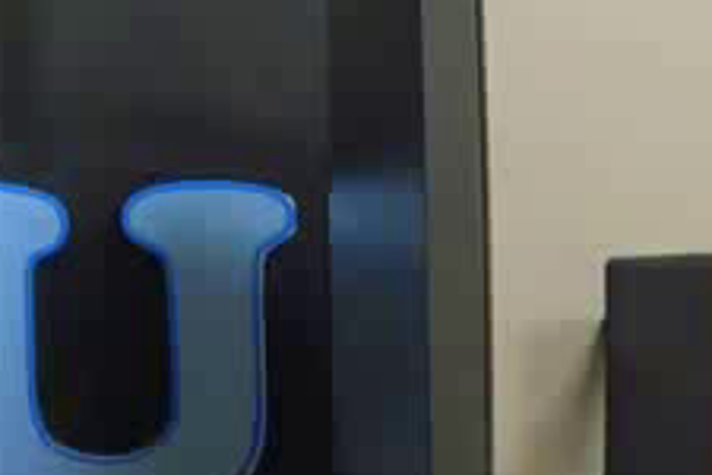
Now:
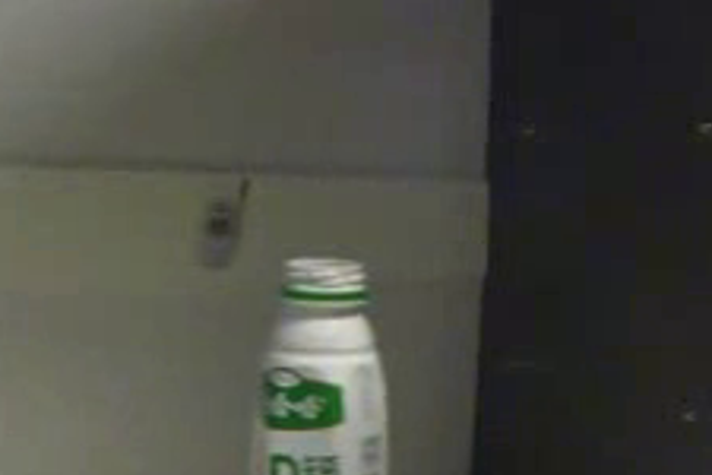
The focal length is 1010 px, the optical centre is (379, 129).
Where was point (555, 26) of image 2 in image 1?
out of view
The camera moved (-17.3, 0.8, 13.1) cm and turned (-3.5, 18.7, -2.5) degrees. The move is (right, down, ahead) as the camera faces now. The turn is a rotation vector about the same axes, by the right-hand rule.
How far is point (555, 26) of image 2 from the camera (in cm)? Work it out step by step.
In image 1: out of view, so can't triangulate
Estimated depth ≈ 61.4 cm
